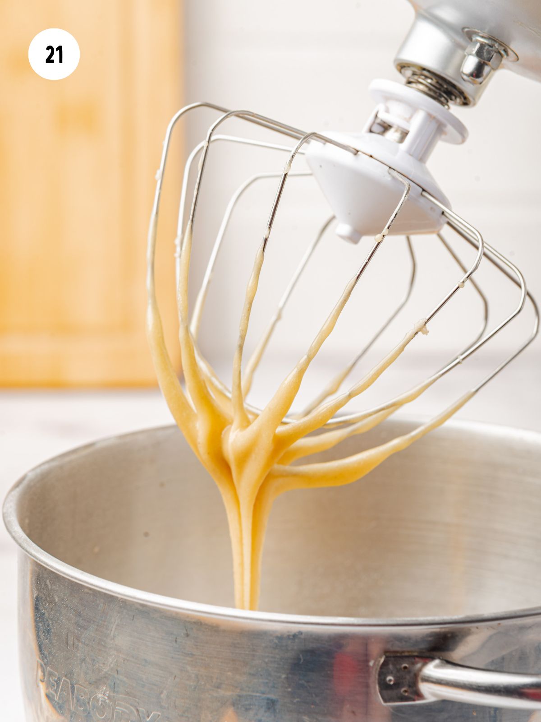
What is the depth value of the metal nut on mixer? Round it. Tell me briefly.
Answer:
Somewhere near 0.43 m.
